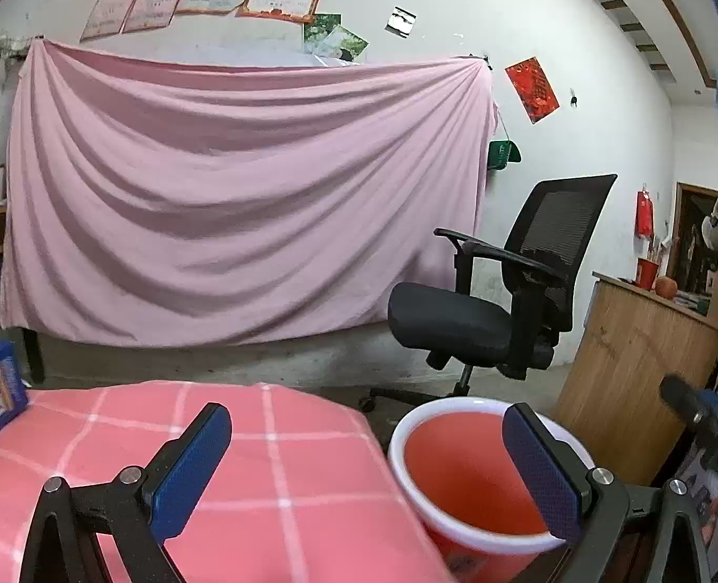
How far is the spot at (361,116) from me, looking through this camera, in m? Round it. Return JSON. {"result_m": 0.99}
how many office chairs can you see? there is one office chair.
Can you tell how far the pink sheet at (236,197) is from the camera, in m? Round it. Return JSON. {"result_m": 0.90}
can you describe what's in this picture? a gripper is held over a pink checked cloth next to a red bucket with a white rim, with a black mesh chair and a large pink cloth hanging on the wall behind.
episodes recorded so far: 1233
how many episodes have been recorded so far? 1233 episodes have been recorded so far.
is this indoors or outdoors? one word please indoors
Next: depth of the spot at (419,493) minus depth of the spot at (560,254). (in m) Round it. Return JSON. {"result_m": -0.45}
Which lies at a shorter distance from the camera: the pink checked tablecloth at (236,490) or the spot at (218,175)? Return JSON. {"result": "pink checked tablecloth at (236,490)"}
